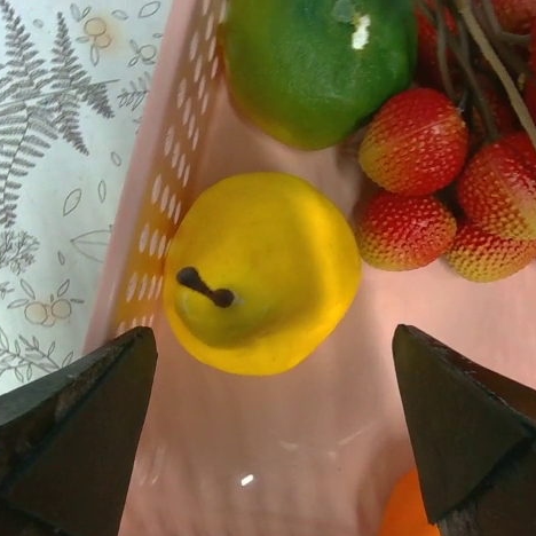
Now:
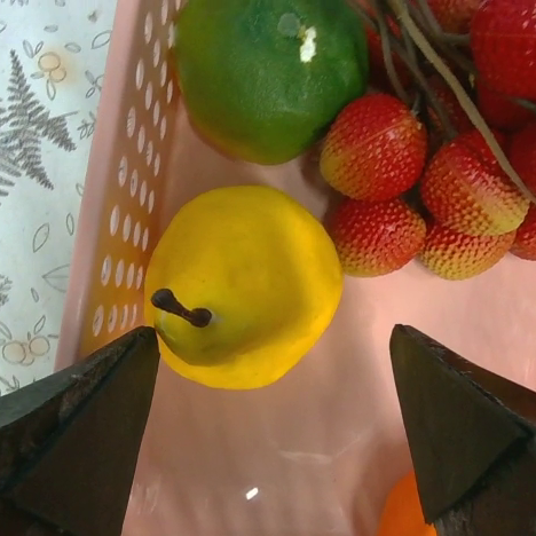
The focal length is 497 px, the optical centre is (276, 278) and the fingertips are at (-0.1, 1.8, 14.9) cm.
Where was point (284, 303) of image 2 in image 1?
[305, 289]
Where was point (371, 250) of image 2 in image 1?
[401, 244]
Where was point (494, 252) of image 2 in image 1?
[522, 257]
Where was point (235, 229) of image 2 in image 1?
[258, 214]
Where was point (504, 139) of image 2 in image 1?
out of view
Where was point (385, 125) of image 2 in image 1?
[431, 119]
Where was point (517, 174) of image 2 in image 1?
out of view
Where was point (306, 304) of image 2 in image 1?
[324, 293]
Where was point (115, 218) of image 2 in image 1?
[157, 186]
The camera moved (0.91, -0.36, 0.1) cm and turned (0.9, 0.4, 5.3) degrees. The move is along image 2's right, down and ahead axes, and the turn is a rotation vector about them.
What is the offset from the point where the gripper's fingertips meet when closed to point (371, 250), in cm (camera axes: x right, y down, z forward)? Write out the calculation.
Same point in image 1: (401, 244)
Lens distortion: small
Corrected for the turn = (401, 244) rotated by (-0.9, -0.4, -5.3) degrees = (394, 241)
Disparity in x = 394 - 371 = 23 px
Pixels from centre = 394 - 276 = 118 px
Depth = (focal length × move right - pixels from centre × move ahead) / disparity = (497 × 0.91 - 118 × 0.1) / 23 = (452.27 - 11.8) / 23 = 440.47 / 23 = 19.2 cm
Right of the camera = (x - centre x) × depth / focal length = (371 - 276) × 19.2 / 497 = 3.7 cm
Down from the camera = (y - centre y) × depth / focal length = (250 - 278) × 19.2 / 497 = -1.1 cm
Offset = (right, down, depth) - fingertips = (3.7, -1.1, 19.2) - (-0.1, 1.8, 14.9) = (3.8, -2.9, 4.3) cm
Is that point where the fingertips would close? no
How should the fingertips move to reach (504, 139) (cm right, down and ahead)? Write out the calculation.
Same point in image 1: out of view, so can't triangulate
Depth by eye ≈ 15.3 cm
Right of the camera = (x - centre x) × depth / focal length = (504 - 276) × 15.3 / 497 = 7.0 cm
Down from the camera = (y - centre y) × depth / focal length = (139 - 278) × 15.3 / 497 = -4.3 cm
Offset = (right, down, depth) - fingertips = (7.0, -4.3, 15.3) - (-0.1, 1.8, 14.9) = (7.1, -6.1, 0.4) cm
Is that point where the fingertips would close? no
